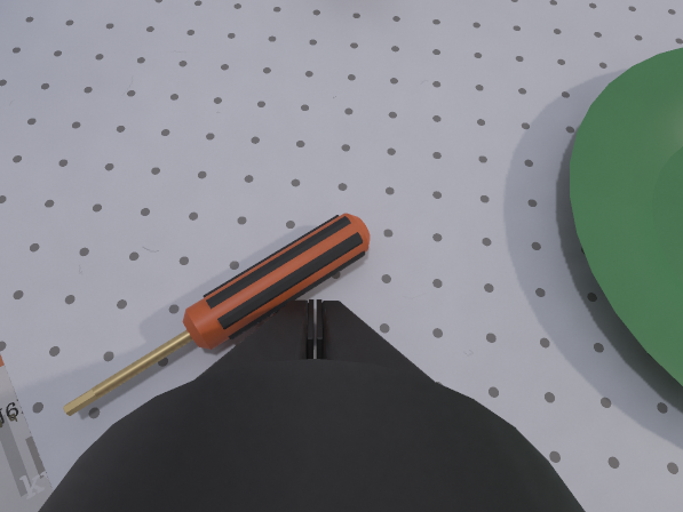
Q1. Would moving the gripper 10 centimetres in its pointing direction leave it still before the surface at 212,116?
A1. no

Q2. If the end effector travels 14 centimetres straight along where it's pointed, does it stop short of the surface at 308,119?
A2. no

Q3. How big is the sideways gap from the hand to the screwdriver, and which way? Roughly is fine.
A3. 2 centimetres to the left

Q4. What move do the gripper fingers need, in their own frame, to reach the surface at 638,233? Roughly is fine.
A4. 12 centimetres to the right, 3 centimetres up and 2 centimetres forward

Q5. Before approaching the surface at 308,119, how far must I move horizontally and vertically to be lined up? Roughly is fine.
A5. 0 centimetres to the left and 7 centimetres up

